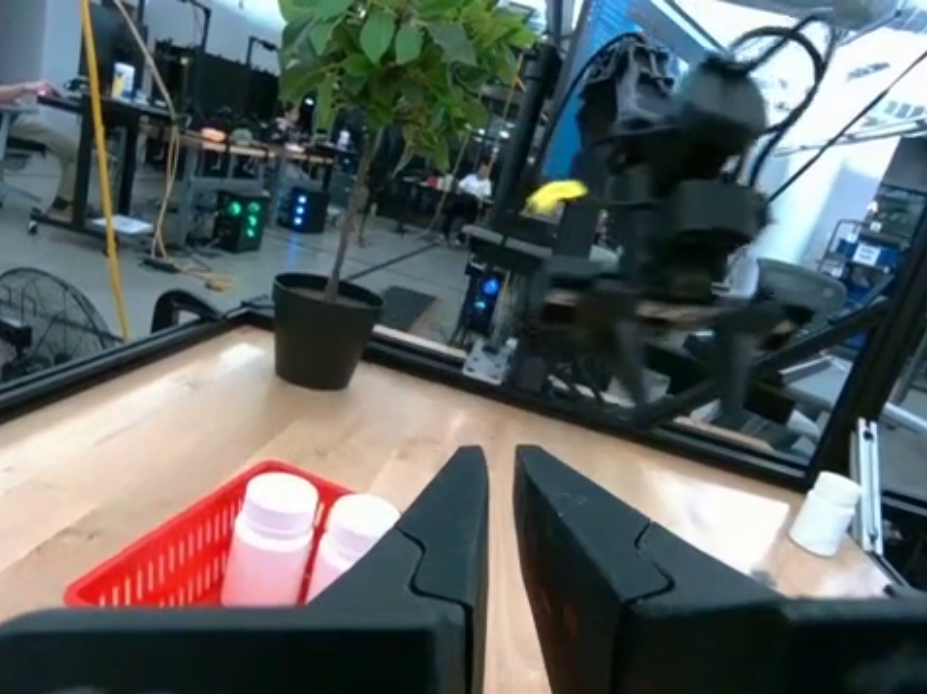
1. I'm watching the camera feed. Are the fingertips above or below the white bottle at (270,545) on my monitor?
above
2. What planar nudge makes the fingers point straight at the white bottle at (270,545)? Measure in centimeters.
left: 9.0 cm and down: 12.9 cm
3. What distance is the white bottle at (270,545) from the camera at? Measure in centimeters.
29.5 cm
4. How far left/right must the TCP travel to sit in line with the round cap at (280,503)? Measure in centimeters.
left: 8.7 cm
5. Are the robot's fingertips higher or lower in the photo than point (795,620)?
higher
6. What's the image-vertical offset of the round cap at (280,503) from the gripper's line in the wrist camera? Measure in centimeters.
down: 11.5 cm
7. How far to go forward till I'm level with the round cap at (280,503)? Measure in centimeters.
16.5 cm
